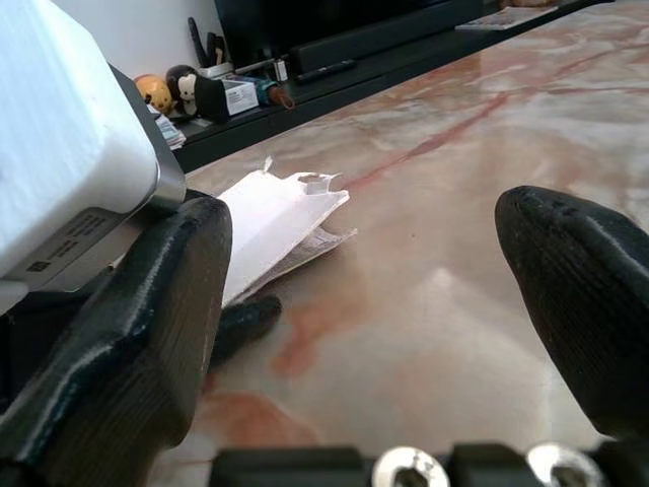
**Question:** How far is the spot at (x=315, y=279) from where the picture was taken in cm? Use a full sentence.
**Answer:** By my estimate, the spot at (x=315, y=279) is 21 centimetres from the camera.

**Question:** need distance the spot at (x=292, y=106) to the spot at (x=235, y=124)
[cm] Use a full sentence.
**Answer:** Measured in 3D, the distance from the spot at (x=292, y=106) to the spot at (x=235, y=124) is 15 centimetres.

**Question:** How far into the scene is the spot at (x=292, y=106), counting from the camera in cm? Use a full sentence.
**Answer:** In this image, the depth of the spot at (x=292, y=106) is roughly 101 centimetres.

